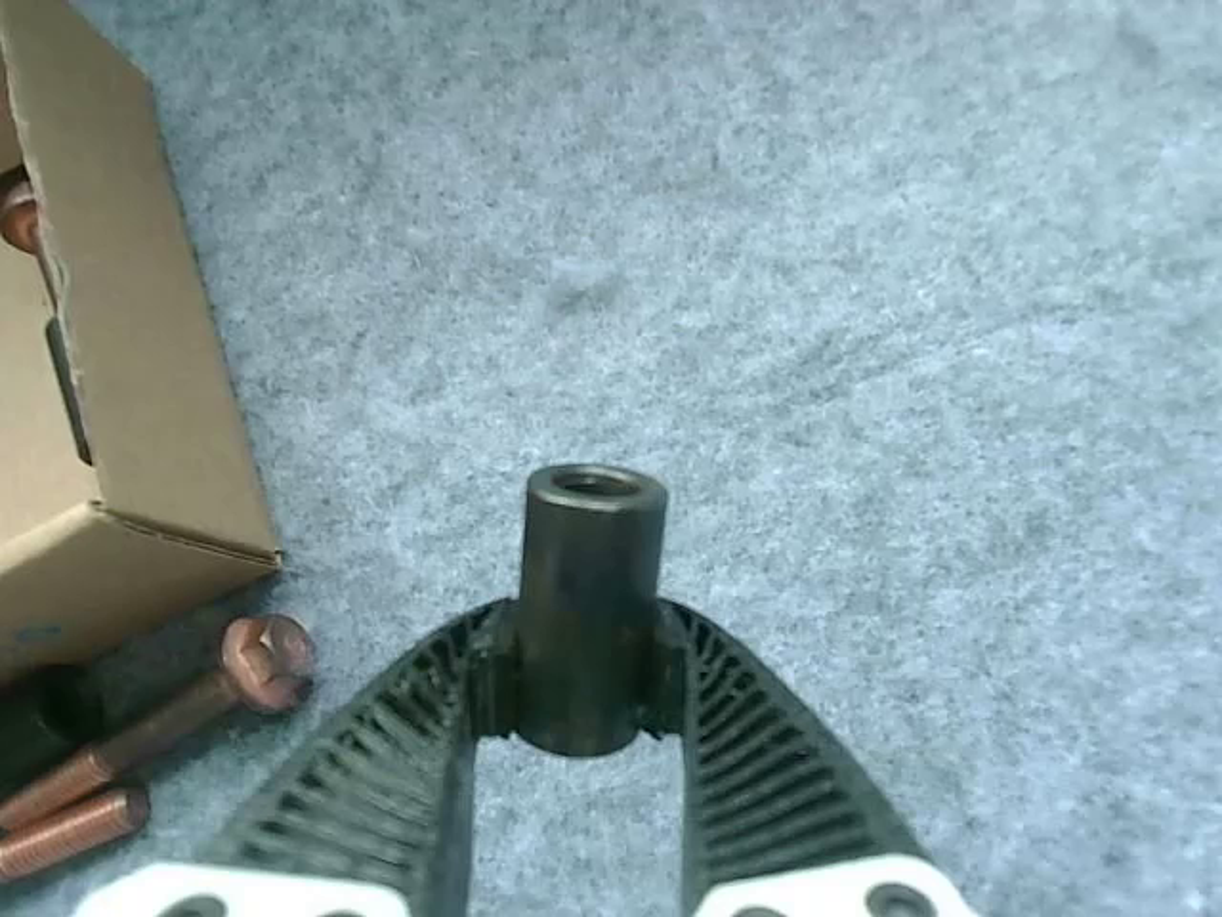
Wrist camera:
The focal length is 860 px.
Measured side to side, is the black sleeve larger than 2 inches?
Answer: No
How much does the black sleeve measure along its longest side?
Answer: About 1.5 inches
